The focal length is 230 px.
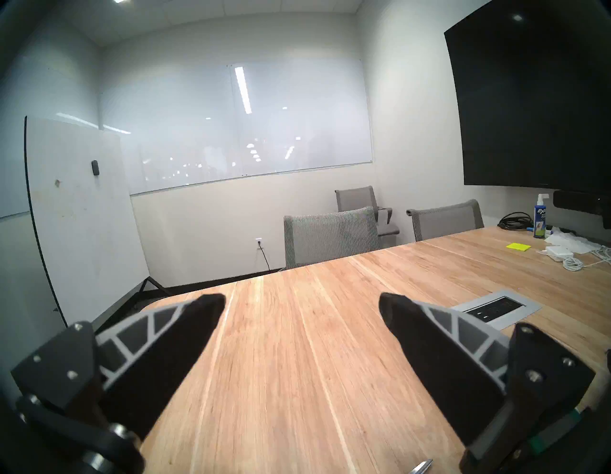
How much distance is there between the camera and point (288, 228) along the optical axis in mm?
1141

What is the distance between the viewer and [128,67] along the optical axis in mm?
2022

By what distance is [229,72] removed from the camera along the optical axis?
223.0 cm

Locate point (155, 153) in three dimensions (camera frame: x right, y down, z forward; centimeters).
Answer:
(-155.9, -86.1, 226.8)

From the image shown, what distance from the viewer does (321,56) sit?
7.678 feet

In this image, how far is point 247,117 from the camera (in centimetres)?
235.1

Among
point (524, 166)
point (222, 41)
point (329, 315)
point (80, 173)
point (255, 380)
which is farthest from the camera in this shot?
point (222, 41)

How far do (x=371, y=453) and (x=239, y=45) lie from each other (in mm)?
3096

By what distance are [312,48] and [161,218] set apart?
249.0 cm

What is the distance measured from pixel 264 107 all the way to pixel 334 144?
2.779 ft

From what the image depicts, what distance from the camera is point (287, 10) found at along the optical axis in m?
2.15

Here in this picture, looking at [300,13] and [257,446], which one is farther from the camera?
[300,13]

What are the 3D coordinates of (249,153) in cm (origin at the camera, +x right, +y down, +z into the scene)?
(-57.9, -88.0, 242.2)

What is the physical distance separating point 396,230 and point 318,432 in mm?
2250

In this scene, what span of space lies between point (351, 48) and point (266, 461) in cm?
326.4

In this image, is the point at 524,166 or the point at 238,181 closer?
the point at 524,166

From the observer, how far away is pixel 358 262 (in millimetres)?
876

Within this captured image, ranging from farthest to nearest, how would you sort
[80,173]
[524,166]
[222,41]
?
[222,41] > [80,173] > [524,166]

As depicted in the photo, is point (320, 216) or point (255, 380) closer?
point (255, 380)

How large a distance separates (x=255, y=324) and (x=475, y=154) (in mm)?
1421

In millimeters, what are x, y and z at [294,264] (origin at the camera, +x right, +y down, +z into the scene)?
(-46, 141, 1141)

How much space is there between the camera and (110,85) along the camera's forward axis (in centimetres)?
202.7

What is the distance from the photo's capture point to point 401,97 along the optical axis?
1.89m
